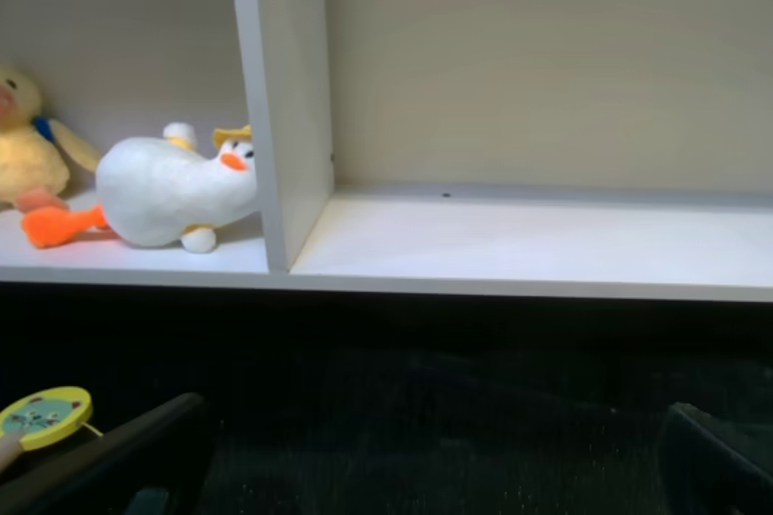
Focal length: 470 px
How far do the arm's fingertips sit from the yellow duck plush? 17.7 in
